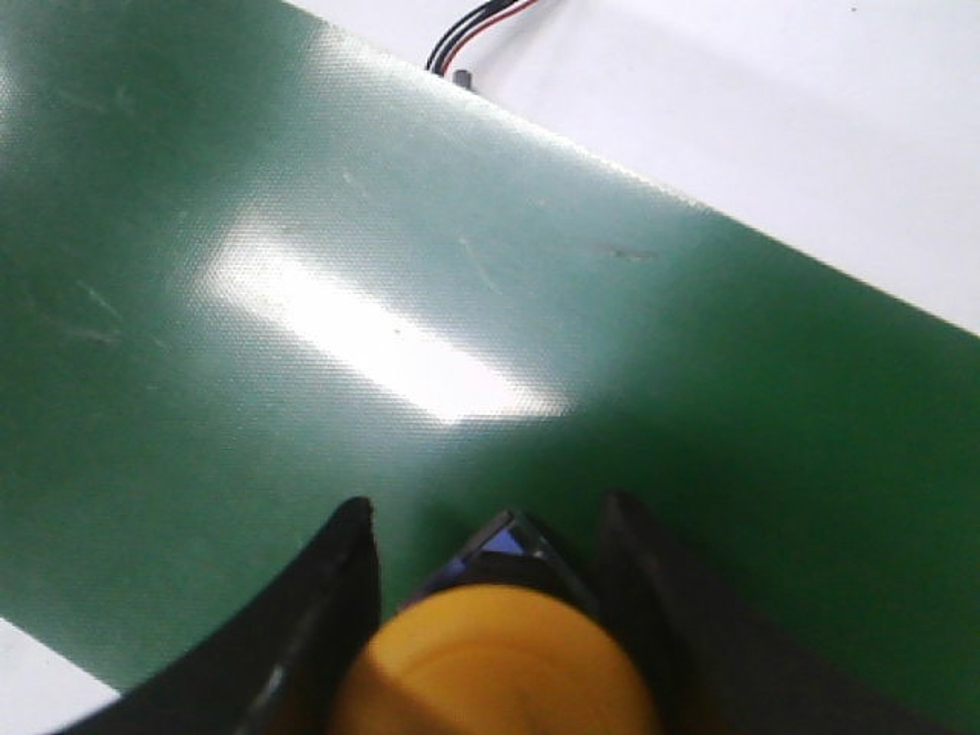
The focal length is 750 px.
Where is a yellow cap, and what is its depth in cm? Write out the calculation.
Location: (484, 659)
Edge pixels: (357, 659), (628, 659)
Size in pixels = 628 - 357 = 271 px
True size ≈ 3.0 cm
Distance from the camera = focal length · true size / size in pixels = 750 · 3.0 / 271 = 8.3 cm
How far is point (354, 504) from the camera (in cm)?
11.0
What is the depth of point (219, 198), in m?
0.170
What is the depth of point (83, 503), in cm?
16.3
